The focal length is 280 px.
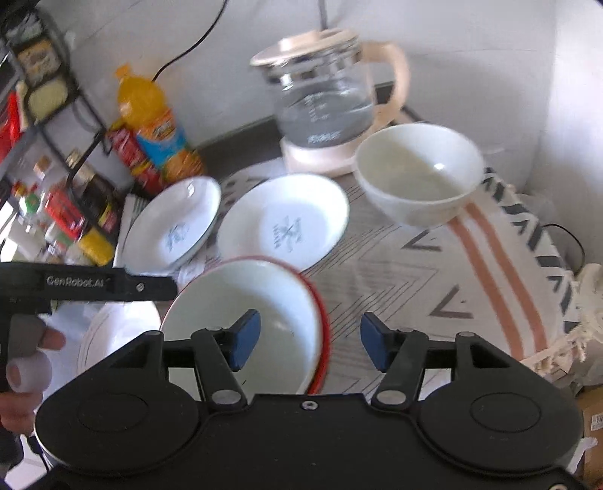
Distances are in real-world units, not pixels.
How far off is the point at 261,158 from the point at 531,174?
0.977 meters

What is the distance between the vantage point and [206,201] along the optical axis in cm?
46.1

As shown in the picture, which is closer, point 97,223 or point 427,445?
point 427,445

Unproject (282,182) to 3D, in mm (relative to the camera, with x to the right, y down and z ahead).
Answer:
(-40, -97, 406)

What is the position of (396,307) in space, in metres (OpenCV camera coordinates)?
(0.090, 0.061, 0.279)

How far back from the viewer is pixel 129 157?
44.7 centimetres

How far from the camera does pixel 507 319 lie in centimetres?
23.3

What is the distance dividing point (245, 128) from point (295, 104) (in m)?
0.223

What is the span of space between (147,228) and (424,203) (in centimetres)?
46.3

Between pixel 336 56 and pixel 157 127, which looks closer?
pixel 336 56

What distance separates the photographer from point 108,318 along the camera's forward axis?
0.354 m

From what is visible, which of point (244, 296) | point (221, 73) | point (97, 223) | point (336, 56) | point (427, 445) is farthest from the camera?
point (221, 73)

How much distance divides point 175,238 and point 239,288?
0.257 meters

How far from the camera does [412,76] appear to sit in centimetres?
50.0

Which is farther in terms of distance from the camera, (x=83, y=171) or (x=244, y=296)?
(x=83, y=171)

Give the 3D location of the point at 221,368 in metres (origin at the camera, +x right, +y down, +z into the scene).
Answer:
(-0.023, 0.032, 0.068)

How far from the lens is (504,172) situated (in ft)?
2.527

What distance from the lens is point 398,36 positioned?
0.424 metres

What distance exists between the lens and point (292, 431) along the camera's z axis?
47 millimetres

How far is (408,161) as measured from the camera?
1.168ft

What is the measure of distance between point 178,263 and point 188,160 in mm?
211

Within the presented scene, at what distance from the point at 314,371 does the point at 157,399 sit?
0.152 m

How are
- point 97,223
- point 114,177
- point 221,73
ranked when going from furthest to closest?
point 114,177 > point 221,73 > point 97,223
